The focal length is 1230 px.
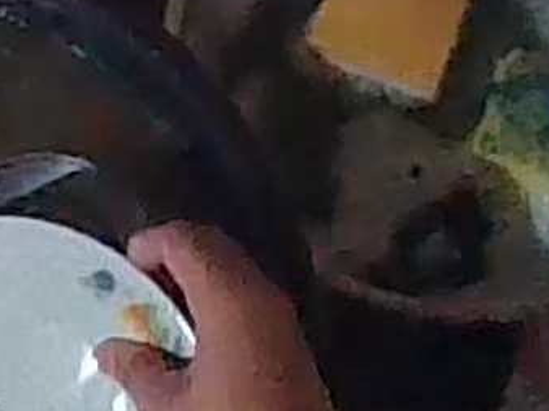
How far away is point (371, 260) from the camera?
622 mm

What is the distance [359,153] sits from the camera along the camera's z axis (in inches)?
26.43

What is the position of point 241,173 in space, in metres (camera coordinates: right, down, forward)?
(-0.016, -0.016, 0.609)

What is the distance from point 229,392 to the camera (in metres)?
0.486

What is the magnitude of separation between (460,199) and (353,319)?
8.9 cm

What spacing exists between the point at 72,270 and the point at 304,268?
115 mm

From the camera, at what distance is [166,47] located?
629 millimetres

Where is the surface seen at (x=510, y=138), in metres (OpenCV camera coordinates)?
(0.125, -0.036, 0.659)

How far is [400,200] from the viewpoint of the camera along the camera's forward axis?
2.115ft

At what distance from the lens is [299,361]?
1.630 ft

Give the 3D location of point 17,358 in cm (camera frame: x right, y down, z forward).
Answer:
(-11.6, 6.8, 55.5)

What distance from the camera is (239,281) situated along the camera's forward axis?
0.497 m

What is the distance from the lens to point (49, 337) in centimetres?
55.6

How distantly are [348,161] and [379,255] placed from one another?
0.064 metres

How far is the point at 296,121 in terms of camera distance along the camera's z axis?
678mm
